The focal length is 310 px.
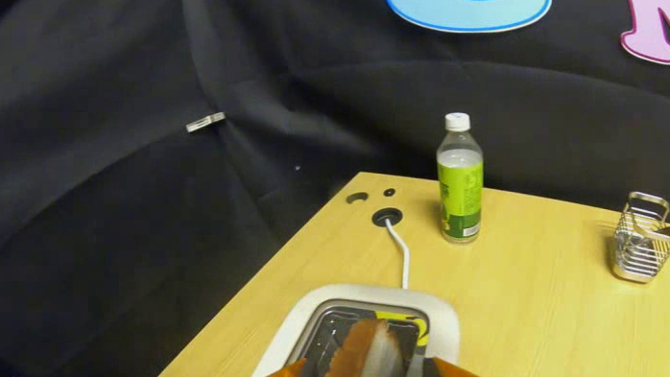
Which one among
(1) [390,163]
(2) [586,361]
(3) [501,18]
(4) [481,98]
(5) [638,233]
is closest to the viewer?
(2) [586,361]

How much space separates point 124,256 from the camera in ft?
2.07

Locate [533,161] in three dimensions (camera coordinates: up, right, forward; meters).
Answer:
(0.071, 0.355, 0.494)

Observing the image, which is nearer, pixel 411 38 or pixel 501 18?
pixel 501 18

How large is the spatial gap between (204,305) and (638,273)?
38.60 inches

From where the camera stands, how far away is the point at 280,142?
793 millimetres

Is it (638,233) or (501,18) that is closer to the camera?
(638,233)

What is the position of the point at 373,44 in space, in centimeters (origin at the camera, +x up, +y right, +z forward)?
(32.0, 6.3, 54.3)

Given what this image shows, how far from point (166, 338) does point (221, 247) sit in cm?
34.4

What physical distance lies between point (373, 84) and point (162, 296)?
2.524 feet

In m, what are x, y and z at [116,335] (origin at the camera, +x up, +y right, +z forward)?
(-0.391, -0.592, 0.586)

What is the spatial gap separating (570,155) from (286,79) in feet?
2.03

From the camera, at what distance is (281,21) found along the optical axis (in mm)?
606

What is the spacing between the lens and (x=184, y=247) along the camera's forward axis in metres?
0.75

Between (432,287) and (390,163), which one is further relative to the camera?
(390,163)

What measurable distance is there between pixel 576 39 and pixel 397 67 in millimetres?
330

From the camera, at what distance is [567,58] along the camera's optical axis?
14.19 inches

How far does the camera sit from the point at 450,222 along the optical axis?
0.42m

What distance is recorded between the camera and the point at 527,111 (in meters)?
0.46

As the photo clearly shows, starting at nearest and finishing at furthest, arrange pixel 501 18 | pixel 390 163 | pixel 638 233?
1. pixel 638 233
2. pixel 501 18
3. pixel 390 163

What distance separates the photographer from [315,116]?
717 mm

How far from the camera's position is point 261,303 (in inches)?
16.07

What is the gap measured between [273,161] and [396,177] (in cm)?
35.8
